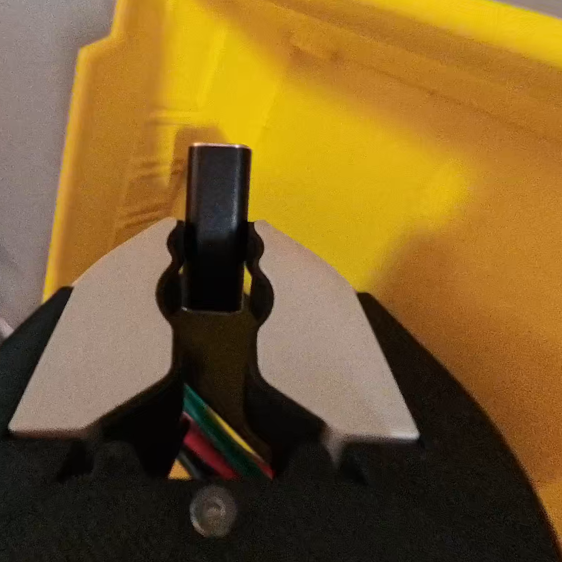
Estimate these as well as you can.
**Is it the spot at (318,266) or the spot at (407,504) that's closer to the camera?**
the spot at (407,504)

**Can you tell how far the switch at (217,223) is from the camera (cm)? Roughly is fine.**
13 centimeters

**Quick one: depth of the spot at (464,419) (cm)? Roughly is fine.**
8 centimeters

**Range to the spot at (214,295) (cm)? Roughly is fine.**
13 centimeters

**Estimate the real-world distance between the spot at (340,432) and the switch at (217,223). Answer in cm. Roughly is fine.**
8 centimeters

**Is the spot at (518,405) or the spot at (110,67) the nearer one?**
the spot at (110,67)

